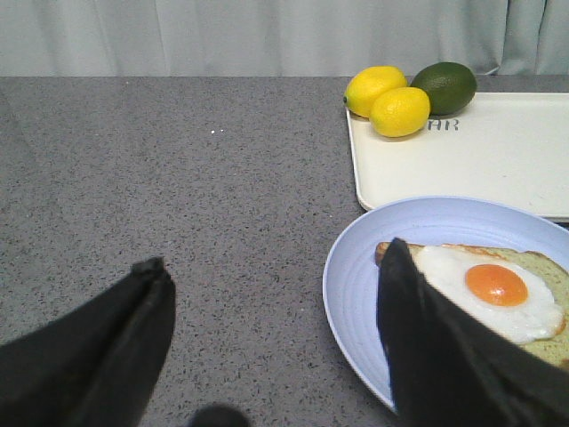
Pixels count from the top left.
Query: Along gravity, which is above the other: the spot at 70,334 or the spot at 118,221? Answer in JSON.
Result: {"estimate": "spot at 70,334"}
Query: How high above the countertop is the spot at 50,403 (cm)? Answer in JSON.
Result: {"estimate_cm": 21.8}
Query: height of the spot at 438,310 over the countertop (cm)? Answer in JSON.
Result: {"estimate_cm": 20.8}
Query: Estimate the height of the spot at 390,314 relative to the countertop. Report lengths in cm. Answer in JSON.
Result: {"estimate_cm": 19.0}
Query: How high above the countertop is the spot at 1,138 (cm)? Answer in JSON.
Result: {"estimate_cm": 0.0}
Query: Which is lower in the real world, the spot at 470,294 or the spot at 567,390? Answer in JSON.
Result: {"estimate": "spot at 470,294"}
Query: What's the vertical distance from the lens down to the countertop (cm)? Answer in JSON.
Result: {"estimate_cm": 27.9}
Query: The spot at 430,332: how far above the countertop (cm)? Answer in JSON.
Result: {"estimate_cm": 20.3}
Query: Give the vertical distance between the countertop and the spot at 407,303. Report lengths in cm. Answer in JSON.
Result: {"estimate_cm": 20.0}
